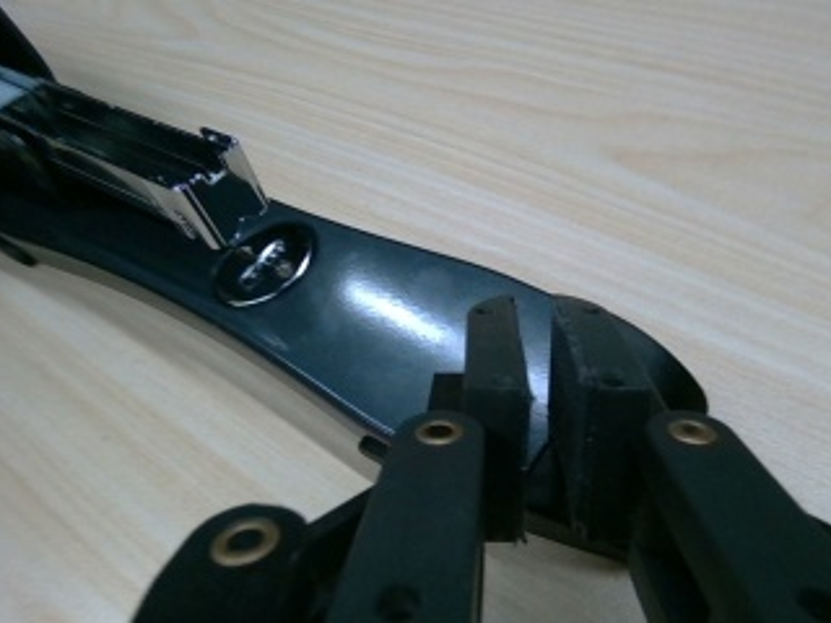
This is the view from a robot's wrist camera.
(1) How far is it from the shiny staple channel seen at (131, 144) over to the round anvil plate seen at (263, 260)? No need to be exact.
Solution: 4 centimetres.
(2) Where along the depth axis is the round anvil plate, counting from the camera? No need to be exact.
Solution: 14 centimetres.
(3) the depth at the shiny staple channel? No need to be exact.
Solution: 13 centimetres.
